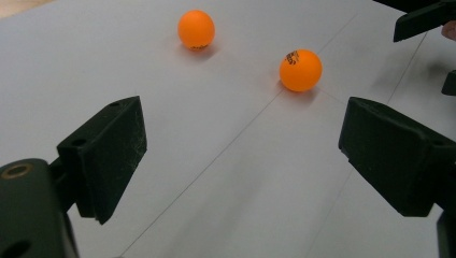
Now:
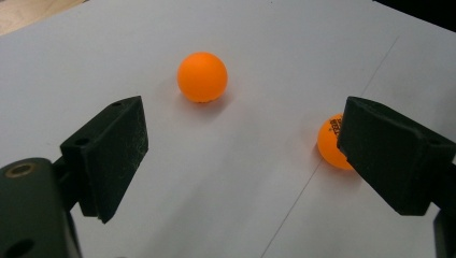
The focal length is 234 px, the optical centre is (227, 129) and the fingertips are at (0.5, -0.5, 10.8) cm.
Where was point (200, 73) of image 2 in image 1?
[194, 24]
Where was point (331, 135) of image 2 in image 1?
[290, 67]
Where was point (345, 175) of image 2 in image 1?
[302, 98]
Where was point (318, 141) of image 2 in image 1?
[281, 74]
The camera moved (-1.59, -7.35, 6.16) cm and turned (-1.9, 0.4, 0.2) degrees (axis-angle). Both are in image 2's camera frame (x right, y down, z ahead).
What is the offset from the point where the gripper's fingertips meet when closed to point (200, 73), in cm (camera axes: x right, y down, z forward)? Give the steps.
In image 1: (194, 24)
Lens distortion: small
Without the rotation = (194, 24) rotated by (1.9, -0.4, -0.2) degrees = (191, 15)
Disparity in y = 15 - 73 = -58 px
Pixels from centre = 15 - 129 = -114 px
Depth = (focal length · move down - pixels from centre · move ahead) / disparity = (234 · (-7.35) - (-114) · 6.16) / (-58) = (-1719.9 - (-702.24)) / (-58) = -1017.66 / (-58) = 17.5 cm
Right of the camera = (x - centre x) · depth / focal length = (200 - 227) · 17.5 / 234 = -2.0 cm
Down from the camera = (y - centre y) · depth / focal length = (73 - 129) · 17.5 / 234 = -4.2 cm
Offset = (right, down, depth) - fingertips = (-2.0, -4.2, 17.5) - (0.5, -0.5, 10.8) = (-2.5, -3.7, 6.7) cm
Between the fingers? no
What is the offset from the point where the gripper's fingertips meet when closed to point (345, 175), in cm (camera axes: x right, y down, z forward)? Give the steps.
In image 1: (302, 98)
Lens distortion: small
Without the rotation = (302, 98) rotated by (1.9, -0.4, -0.2) degrees = (300, 90)
Disparity in y = 90 - 175 = -85 px
Pixels from centre = 90 - 129 = -39 px
Depth = (focal length · move down - pixels from centre · move ahead) / disparity = (234 · (-7.35) - (-39) · 6.16) / (-85) = (-1719.9 - (-240.24)) / (-85) = -1479.66 / (-85) = 17.4 cm
Right of the camera = (x - centre x) · depth / focal length = (345 - 227) · 17.4 / 234 = 8.8 cm
Down from the camera = (y - centre y) · depth / focal length = (175 - 129) · 17.4 / 234 = 3.4 cm
Offset = (right, down, depth) - fingertips = (8.8, 3.4, 17.4) - (0.5, -0.5, 10.8) = (8.3, 3.9, 6.6) cm
Between the fingers? no
